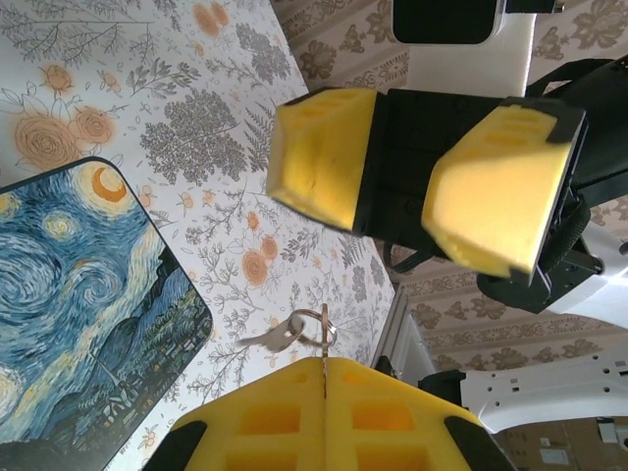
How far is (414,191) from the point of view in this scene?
169 millimetres

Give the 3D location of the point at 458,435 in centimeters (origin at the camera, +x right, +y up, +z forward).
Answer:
(2.2, -3.1, 5.9)

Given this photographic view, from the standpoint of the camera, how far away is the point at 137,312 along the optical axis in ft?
0.680

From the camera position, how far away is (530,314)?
732mm

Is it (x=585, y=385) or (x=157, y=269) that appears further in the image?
(x=585, y=385)

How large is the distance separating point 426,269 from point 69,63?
664 mm

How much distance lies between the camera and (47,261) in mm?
175

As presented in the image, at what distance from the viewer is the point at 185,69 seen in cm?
40.7

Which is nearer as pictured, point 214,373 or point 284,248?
point 214,373

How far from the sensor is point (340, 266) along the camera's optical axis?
1.949 ft

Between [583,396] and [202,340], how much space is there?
0.393m

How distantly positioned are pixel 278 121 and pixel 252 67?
1.491 feet

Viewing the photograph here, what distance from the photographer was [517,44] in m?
0.144

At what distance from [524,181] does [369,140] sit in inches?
2.98

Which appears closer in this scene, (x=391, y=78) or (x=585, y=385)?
(x=585, y=385)

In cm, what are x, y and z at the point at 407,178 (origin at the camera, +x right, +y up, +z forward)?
(4.0, 2.6, 17.0)

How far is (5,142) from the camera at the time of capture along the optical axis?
9.48 inches
